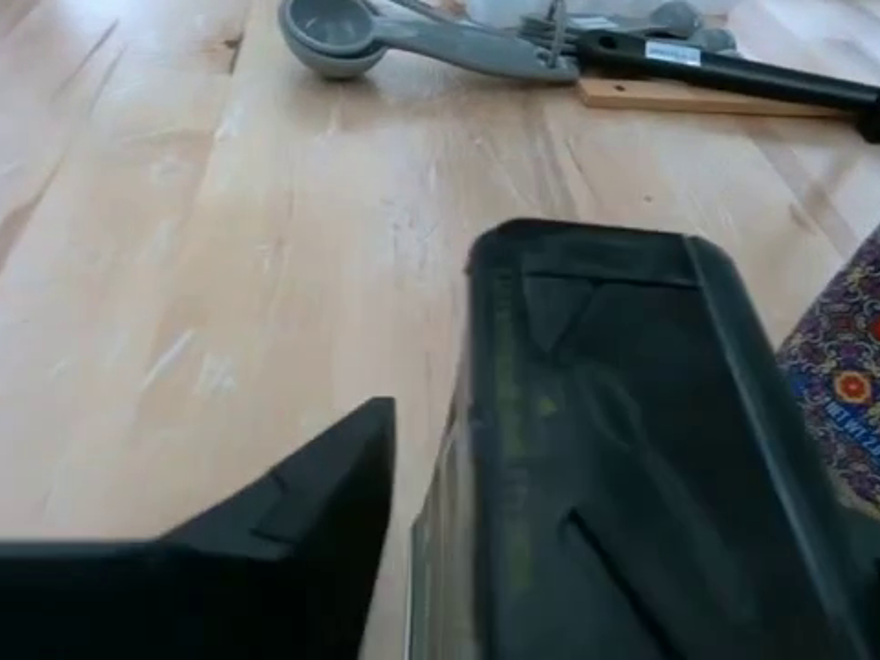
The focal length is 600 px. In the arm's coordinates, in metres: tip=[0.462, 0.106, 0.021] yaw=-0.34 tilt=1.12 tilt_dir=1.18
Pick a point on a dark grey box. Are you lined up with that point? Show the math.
Dark grey box: at (618, 440)
Where the gripper would land if lowered straight down: (485, 504)
Offset right in the picture ≈ 0.000 m
Offset up in the picture ≈ -0.033 m (as if seen from straight overhead; perspective puts the point's pixel above the landing spot)
Picture right, in the arm's axes = (cos(yaw), sin(yaw)) = (cos(-0.34), sin(-0.34)) = (0.943, -0.333)
Picture up, in the arm's axes = (-sin(yaw), cos(yaw)) = (0.333, 0.943)
Move = offset right × picture right + offset up × picture up = 0.000 × (0.943, -0.333) + (-0.033) × (0.333, 0.943) = (-0.011, -0.031) m
New position = tip + move = (0.462, 0.106) + (-0.011, -0.031) = (0.451, 0.075) m
Length of the move = √((-0.011)² + (-0.031)²) = 0.033 m
Lined up (within 0.02 m)? 0.033 ≥ 0.02, so no
